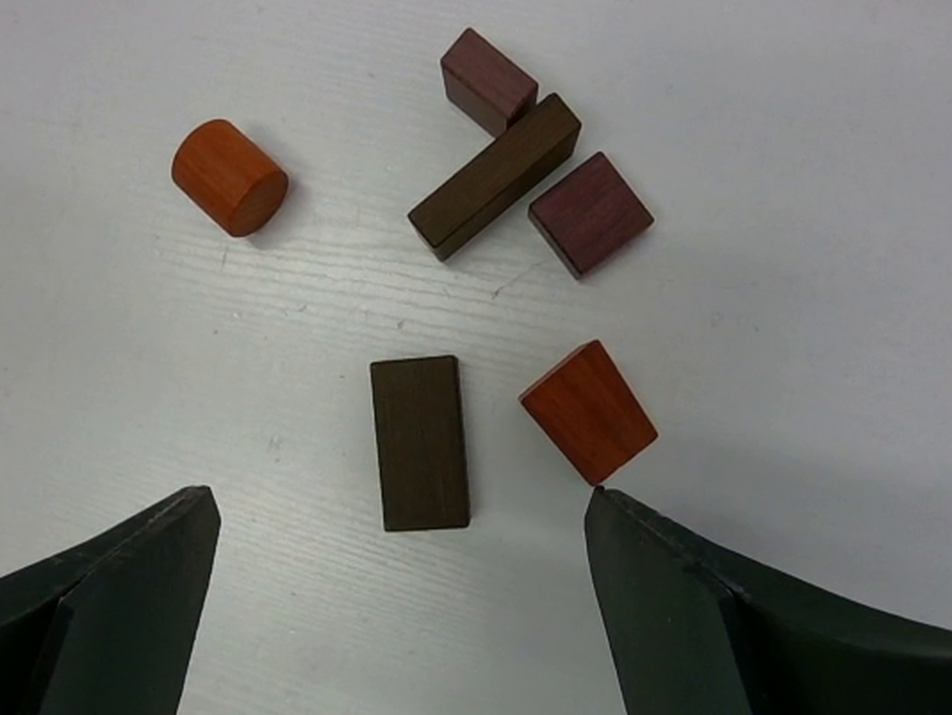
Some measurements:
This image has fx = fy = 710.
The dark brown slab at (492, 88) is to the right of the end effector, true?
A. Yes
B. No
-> A
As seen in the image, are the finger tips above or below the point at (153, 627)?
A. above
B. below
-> A
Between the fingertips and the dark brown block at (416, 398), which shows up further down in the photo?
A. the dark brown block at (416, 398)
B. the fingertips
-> B
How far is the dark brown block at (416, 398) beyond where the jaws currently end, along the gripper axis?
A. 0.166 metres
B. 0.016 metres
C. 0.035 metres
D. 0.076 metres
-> D
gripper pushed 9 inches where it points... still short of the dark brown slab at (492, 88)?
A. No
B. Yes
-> A
